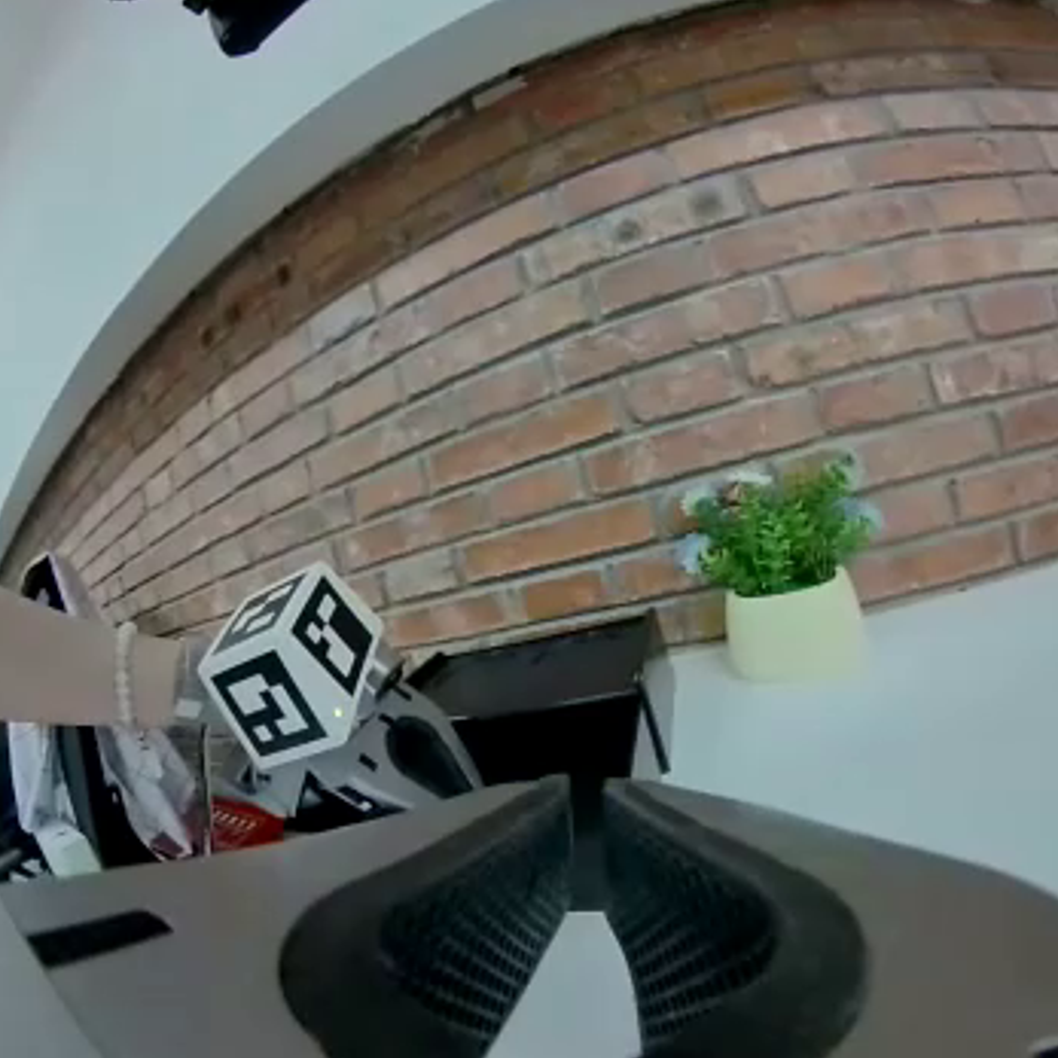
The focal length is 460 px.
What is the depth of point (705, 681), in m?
0.45
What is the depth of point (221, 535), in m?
0.69
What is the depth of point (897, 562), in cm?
44.0
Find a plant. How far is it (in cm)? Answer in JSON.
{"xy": [769, 532], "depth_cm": 38.4}
